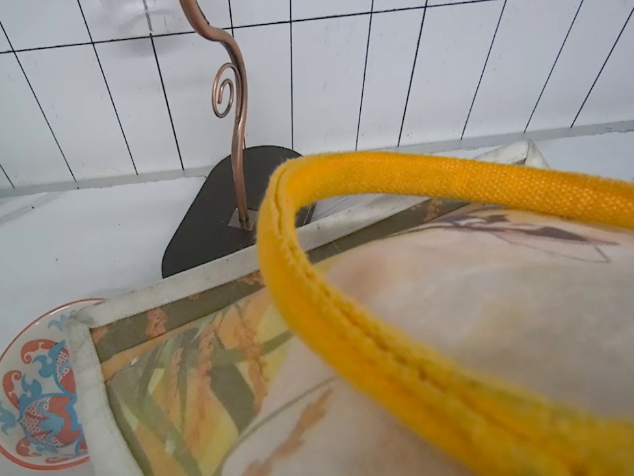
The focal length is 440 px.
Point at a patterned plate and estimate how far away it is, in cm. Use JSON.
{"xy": [30, 393], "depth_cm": 31.9}
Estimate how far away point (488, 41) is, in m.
0.438
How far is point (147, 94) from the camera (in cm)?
45.3
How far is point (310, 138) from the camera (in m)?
0.504
